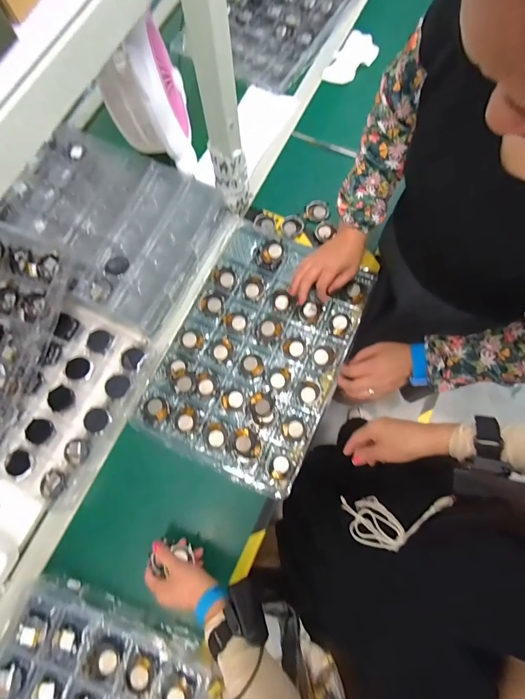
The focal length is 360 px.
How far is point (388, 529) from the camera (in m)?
0.431
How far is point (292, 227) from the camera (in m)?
0.729
